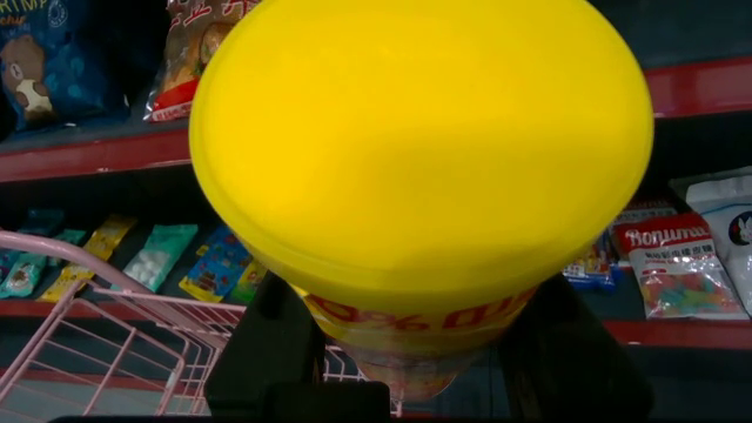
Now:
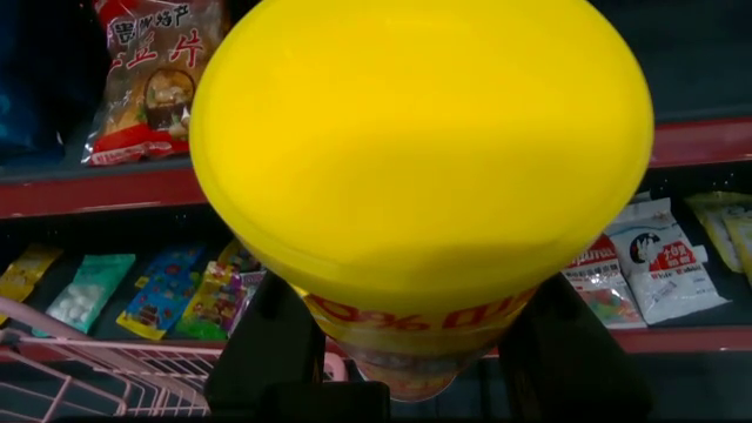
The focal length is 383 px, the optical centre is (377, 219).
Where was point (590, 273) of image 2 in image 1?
[676, 254]
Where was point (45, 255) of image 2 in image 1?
[122, 224]
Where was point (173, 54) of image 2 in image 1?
[226, 8]
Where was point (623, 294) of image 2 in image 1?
[718, 280]
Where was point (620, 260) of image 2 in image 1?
[716, 241]
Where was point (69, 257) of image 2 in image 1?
[142, 227]
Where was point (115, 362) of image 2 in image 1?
[174, 318]
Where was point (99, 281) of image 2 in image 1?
[165, 248]
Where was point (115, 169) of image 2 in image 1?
[172, 126]
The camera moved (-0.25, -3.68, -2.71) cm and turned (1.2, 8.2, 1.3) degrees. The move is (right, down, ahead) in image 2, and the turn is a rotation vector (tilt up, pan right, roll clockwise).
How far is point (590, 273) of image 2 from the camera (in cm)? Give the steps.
In image 1: (676, 254)
Lens distortion: small
Without the rotation = (676, 254) rotated by (-1.2, -8.2, -1.3) degrees = (597, 253)
Parallax in y = 253 - 273 = -20 px
Pixels from centre = 253 - 219 = 34 px
Depth = (focal length * move down - pixels from centre * move ahead) / parallax = (383 * (-3.68) - 34 * (-2.71)) / (-20) = (-1409.44 - (-92.14)) / (-20) = -1317.3 / (-20) = 65.9 cm
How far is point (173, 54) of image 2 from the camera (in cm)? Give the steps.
In image 1: (226, 8)
Lens distortion: small
Without the rotation = (226, 8) rotated by (-1.2, -8.2, -1.3) degrees = (156, 8)
Parallax in y = 8 - 54 = -46 px
Pixels from centre = 8 - 219 = -211 px
Depth = (focal length * move down - pixels from centre * move ahead) / parallax = (383 * (-3.68) - (-211) * (-2.71)) / (-46) = (-1409.44 - 571.81) / (-46) = -1981.25 / (-46) = 43.1 cm
